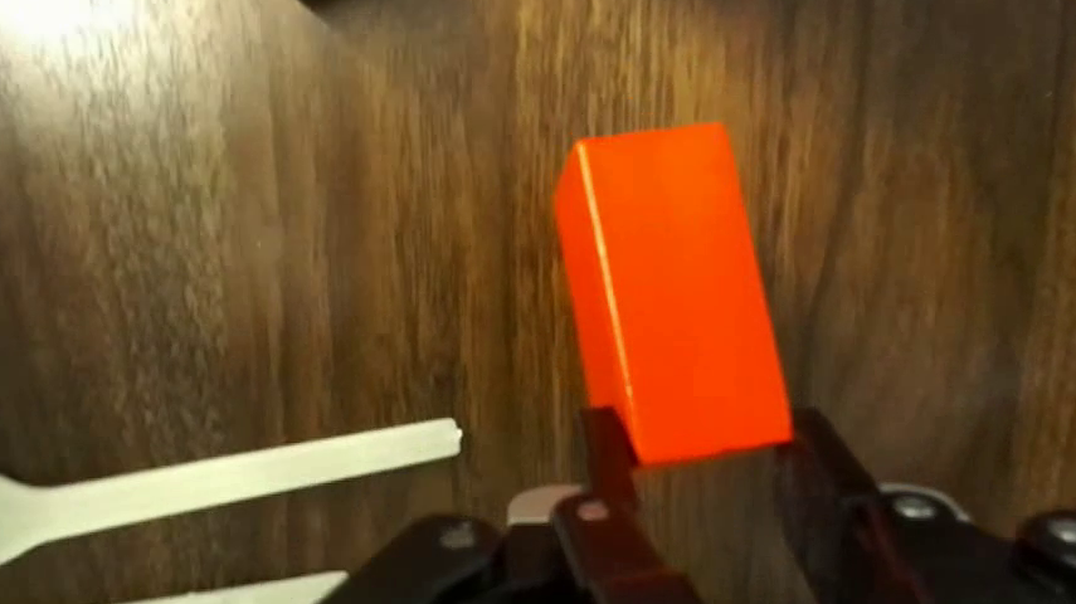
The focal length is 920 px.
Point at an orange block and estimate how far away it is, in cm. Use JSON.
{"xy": [663, 274], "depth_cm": 16.1}
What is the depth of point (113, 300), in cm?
20.4
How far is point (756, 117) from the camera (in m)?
0.219
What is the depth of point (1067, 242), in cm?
23.5
